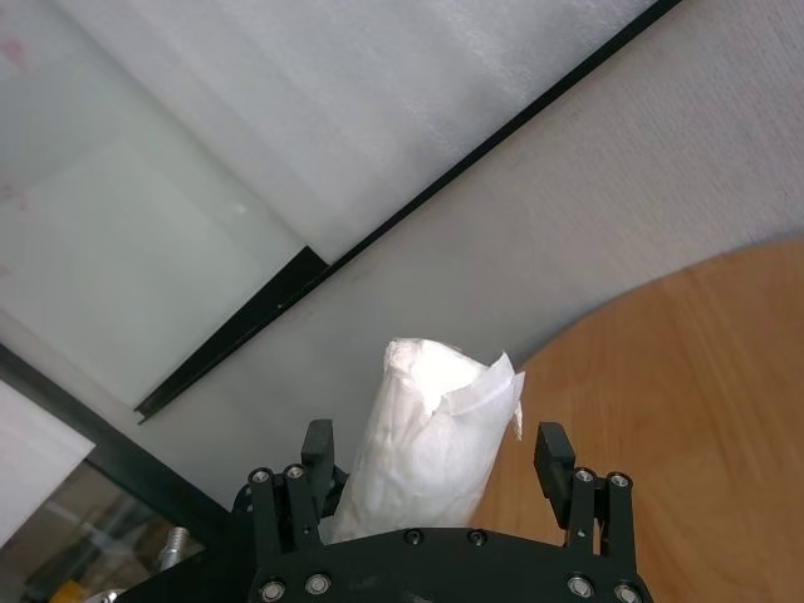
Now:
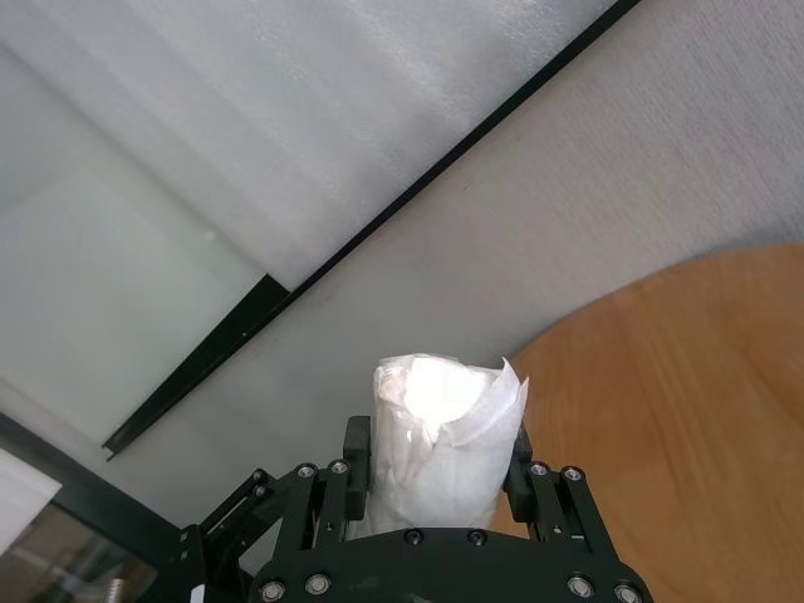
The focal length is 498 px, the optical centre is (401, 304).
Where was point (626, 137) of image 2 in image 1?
[690, 115]
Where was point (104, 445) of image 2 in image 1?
[136, 409]
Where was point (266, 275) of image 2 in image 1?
[306, 247]
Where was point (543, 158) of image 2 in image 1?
[600, 136]
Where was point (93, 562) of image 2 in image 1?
[120, 519]
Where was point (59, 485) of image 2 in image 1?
[93, 445]
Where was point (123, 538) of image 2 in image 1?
[150, 499]
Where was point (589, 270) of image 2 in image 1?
[638, 254]
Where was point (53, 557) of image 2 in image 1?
[83, 512]
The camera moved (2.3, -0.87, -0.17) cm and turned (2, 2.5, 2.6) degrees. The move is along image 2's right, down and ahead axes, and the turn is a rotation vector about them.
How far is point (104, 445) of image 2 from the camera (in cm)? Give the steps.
In image 1: (136, 409)
Lens distortion: small
Corrected for the turn = (136, 409) rotated by (-2, -2.5, -2.6) degrees = (111, 443)
Parallax in x = 111 − 104 = 7 px, too small to triangulate
Depth ≈ 169.9 cm
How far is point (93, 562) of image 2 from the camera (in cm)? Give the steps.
In image 1: (120, 519)
Lens distortion: small
Corrected for the turn = (120, 519) rotated by (-2, -2.5, -2.6) degrees = (97, 560)
Parallax in x = 97 − 93 = 4 px, too small to triangulate
Depth ≈ 216.7 cm
